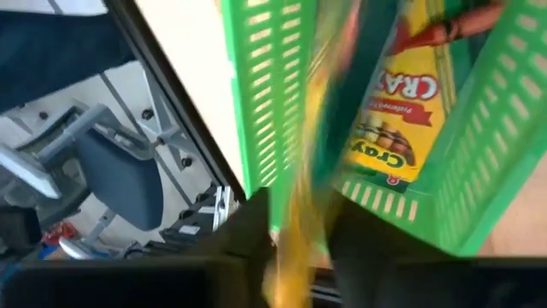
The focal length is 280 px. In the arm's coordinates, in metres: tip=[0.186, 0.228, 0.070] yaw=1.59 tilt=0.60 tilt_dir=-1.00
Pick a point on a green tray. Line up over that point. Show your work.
Green tray: at (491, 145)
Where the gripper would land: (353, 120)
Offset right in the picture: about 0.058 m
Offset up in the picture: about 0.018 m (as if seen from straight overhead; perspective puts the point's pixel below the landing spot)
Picture right, in the arm's axes = (cos(yaw), sin(yaw)) = (cos(1.59), sin(1.59)) = (-0.019, 1.000)
Picture up, in the arm's axes = (-sin(yaw), cos(yaw)) = (-1.000, -0.019)
Move = offset right * picture right + offset up * picture up = 0.058 * (-0.019, 1.000) + 0.018 * (-1.000, -0.019) = (-0.019, 0.058) m
New position = tip + move = (0.186, 0.228) + (-0.019, 0.058) = (0.167, 0.286) m
Distance to move = sqrt((-0.019)^2 + 0.058^2) = 0.061 m
Lined up to begin with (within 0.02 m)? 0.061 >= 0.02, so no
